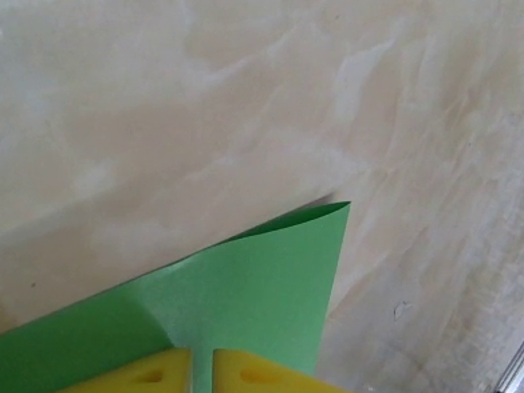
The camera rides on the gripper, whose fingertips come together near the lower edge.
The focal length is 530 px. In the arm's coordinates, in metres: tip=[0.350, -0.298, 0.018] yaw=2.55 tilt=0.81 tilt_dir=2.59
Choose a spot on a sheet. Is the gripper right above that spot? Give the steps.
Sheet: at (259, 285)
Where the gripper would land: (190, 366)
Offset right in the image ≈ 0.018 m
Offset up in the image ≈ 0.009 m
Image right, in the arm's axes = (cos(yaw), sin(yaw)) = (cos(2.55), sin(2.55)) = (-0.830, 0.558)
Image up, in the arm's axes = (-sin(yaw), cos(yaw)) = (-0.558, -0.830)
Move = offset right · image right + offset up · image up = 0.018 · (-0.830, 0.558) + 0.009 · (-0.558, -0.830) = (-0.020, 0.003) m
Target = tip + move = (0.350, -0.298) + (-0.020, 0.003) = (0.330, -0.295) m
Length of the move = √((-0.020)² + 0.003²) = 0.02022 m
Lined up (within 0.02 m)? 0.02022 ≥ 0.02, so no
